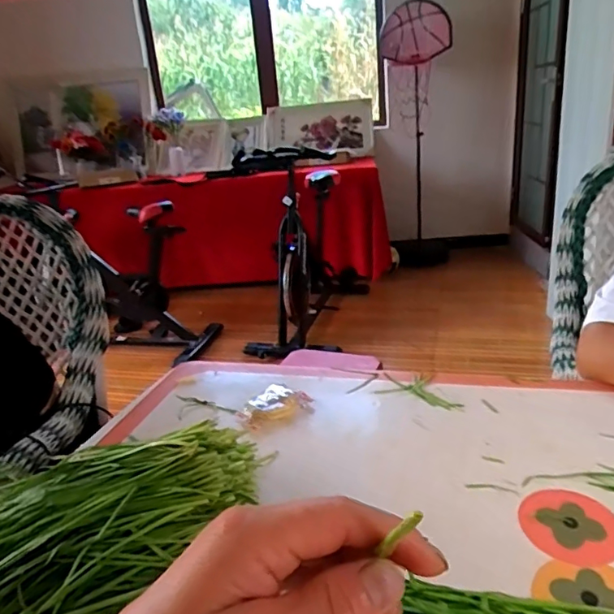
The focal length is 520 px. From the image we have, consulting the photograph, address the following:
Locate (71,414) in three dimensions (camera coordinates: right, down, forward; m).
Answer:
(-0.449, 0.206, 0.991)

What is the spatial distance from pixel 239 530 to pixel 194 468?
12.05 inches

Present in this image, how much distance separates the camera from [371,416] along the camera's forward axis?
2.412 ft

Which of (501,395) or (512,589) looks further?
(501,395)

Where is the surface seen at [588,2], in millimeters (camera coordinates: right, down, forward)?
(1090, -1181, 2007)

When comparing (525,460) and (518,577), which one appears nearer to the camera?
(518,577)

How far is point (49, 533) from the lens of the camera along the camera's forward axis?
45.5cm

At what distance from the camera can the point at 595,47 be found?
1.941 metres

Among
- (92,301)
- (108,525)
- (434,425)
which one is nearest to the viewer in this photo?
(108,525)

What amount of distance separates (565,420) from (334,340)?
6.110 ft

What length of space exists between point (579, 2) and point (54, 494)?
2518 millimetres

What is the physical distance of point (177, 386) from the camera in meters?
0.850

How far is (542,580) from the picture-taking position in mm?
462

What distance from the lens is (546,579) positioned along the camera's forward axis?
0.462 meters

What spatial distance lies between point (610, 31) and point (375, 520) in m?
2.223

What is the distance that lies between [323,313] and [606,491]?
2326mm

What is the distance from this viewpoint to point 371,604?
180 mm

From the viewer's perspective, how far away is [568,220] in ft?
4.020

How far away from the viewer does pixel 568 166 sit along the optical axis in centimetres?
219.2

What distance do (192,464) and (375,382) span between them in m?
0.396

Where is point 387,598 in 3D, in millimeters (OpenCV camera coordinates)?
(29, 103, 183)

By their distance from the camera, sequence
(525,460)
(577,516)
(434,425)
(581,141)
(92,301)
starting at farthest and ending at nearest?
(581,141) > (92,301) > (434,425) > (525,460) > (577,516)
